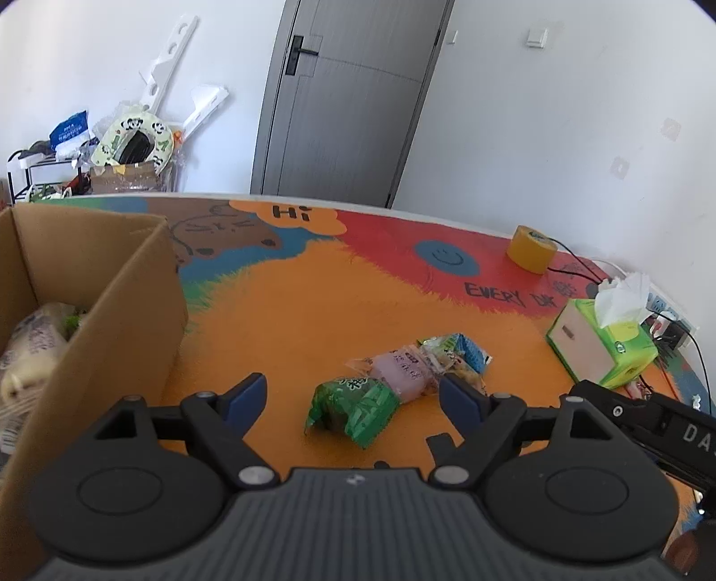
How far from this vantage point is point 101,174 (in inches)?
45.74

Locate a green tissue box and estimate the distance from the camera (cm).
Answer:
(600, 349), 26.2 cm

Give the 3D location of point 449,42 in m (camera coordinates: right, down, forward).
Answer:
(0.509, -1.374, 1.333)

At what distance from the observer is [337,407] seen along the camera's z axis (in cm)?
17.8

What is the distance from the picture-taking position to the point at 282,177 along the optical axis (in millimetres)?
1776

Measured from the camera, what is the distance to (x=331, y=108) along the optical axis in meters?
1.585

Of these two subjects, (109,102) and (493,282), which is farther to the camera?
(109,102)

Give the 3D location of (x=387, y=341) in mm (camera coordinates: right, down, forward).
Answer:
(28, 36, 281)

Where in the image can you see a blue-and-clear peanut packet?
[466, 353]

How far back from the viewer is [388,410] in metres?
0.185

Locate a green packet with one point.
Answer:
(354, 411)

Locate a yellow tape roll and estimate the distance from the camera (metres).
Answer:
(533, 248), 0.468 metres

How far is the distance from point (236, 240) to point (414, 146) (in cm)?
167.8

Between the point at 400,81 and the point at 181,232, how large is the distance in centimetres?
172.2

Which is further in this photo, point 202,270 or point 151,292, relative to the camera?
point 202,270

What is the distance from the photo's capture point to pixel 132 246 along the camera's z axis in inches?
6.44

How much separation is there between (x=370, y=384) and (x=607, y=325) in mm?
267

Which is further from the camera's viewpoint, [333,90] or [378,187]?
[378,187]

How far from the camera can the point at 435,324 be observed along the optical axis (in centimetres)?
31.4

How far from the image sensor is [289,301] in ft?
0.957

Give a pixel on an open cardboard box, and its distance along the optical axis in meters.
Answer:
(112, 313), 0.110 meters

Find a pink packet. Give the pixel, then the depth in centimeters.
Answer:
(398, 371), 21.8 centimeters

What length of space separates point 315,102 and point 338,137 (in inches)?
9.56
